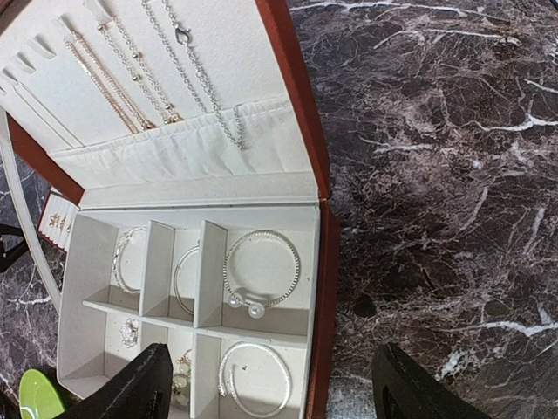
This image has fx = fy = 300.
In this shot, the vertical image direction of the lid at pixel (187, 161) with respect to the mixed jewelry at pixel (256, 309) is up.
to line up with the gripper, the lid should go in the frame to the right.
Best lateral move for the gripper to line up with the mixed jewelry: left.
